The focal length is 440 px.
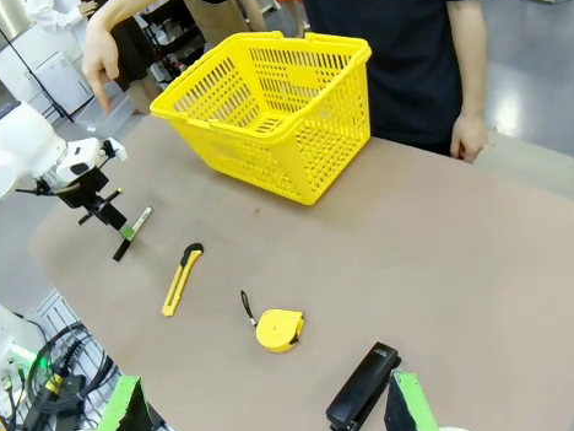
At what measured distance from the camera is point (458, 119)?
0.87 meters

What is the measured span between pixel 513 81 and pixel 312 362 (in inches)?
89.01

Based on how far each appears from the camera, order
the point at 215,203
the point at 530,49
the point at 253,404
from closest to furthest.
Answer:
the point at 253,404, the point at 215,203, the point at 530,49

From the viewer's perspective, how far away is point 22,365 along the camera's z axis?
0.88 m

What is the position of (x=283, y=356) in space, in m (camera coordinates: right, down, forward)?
(-0.003, 0.191, 0.581)

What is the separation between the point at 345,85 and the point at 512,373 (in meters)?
0.46

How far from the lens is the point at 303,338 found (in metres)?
0.59

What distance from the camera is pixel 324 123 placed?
65.3cm

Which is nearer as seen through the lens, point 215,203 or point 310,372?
point 310,372

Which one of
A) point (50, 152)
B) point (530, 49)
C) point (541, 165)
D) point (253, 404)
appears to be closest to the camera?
point (253, 404)

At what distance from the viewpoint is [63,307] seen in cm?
102.4

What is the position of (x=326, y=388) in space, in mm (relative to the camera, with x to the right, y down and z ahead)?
(52, 217, 530)

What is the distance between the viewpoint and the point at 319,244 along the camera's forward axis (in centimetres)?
68.6

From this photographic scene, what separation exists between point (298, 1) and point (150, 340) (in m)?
3.02

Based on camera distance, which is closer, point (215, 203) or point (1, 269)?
point (215, 203)

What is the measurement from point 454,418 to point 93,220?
2.800 feet

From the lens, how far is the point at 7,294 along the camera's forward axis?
2430 mm

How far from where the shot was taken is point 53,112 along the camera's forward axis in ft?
12.60

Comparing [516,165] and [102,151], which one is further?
[516,165]

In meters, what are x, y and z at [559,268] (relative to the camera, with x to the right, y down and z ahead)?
(0.369, 0.064, 0.518)

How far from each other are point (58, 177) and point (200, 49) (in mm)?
2915

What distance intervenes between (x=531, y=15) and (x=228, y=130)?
2.94 metres

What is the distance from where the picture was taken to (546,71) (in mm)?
2162
